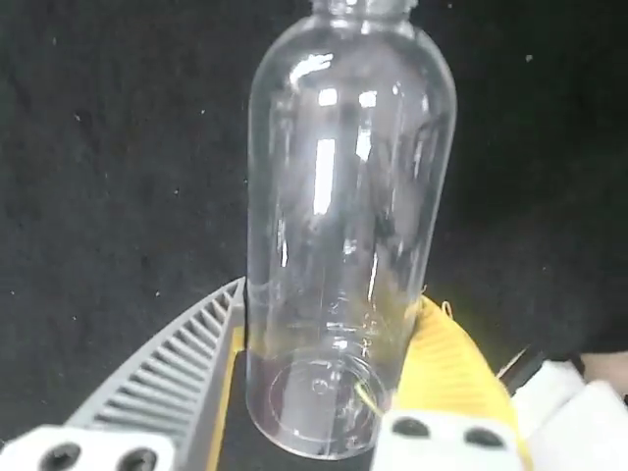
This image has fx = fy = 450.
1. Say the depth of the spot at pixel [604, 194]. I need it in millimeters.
146 millimeters
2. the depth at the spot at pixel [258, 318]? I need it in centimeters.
11.2 centimeters
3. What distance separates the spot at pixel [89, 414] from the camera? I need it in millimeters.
79 millimeters
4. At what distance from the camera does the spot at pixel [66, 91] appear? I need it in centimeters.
16.1 centimeters
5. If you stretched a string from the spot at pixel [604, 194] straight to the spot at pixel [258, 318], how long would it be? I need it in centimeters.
12.0 centimeters
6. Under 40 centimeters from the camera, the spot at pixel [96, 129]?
yes
